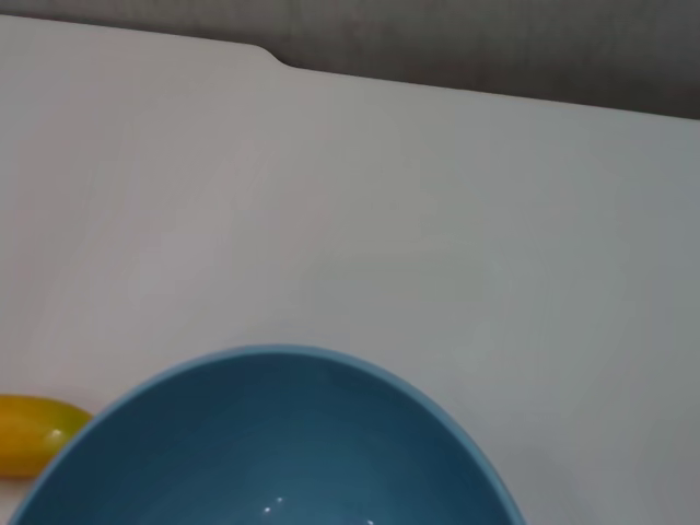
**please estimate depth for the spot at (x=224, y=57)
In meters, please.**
roughly 0.595 meters

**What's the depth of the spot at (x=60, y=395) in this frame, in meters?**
roughly 0.359 meters

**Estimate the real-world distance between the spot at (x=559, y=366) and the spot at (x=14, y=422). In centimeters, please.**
roughly 26.3 centimeters

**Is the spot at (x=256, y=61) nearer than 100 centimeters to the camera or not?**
yes

